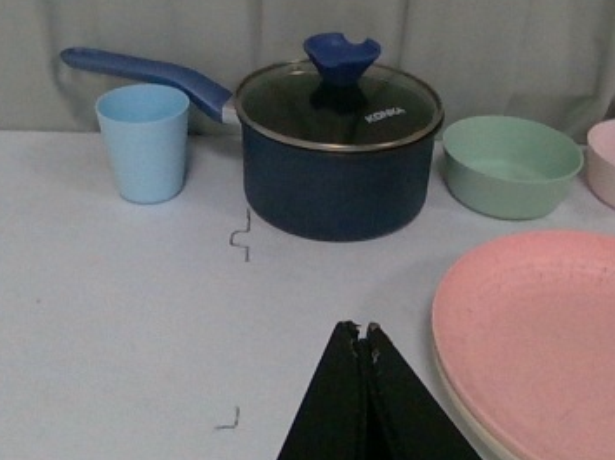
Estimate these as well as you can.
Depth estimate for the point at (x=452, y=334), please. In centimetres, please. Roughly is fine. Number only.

45

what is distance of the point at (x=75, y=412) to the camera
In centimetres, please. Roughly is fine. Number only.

41

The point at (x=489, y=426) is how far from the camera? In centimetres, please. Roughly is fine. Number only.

37

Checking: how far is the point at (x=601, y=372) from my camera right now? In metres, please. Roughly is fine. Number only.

0.44

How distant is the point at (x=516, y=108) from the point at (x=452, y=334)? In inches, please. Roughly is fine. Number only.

12

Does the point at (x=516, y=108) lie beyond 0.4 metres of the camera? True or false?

true

